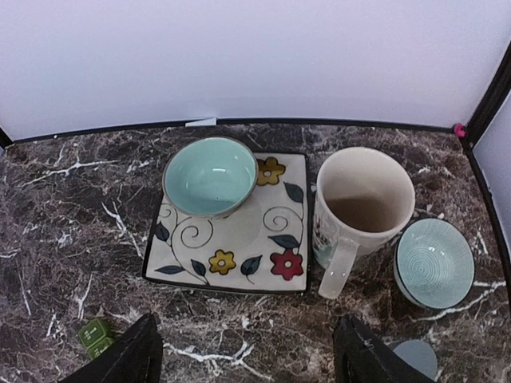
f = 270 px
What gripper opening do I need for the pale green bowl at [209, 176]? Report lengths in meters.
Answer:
About 0.118 metres.
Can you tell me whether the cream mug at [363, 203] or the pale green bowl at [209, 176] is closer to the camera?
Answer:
The cream mug.
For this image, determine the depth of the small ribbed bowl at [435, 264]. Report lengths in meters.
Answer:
About 0.282 metres.
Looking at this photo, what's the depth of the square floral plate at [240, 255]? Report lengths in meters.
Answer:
About 0.335 metres.
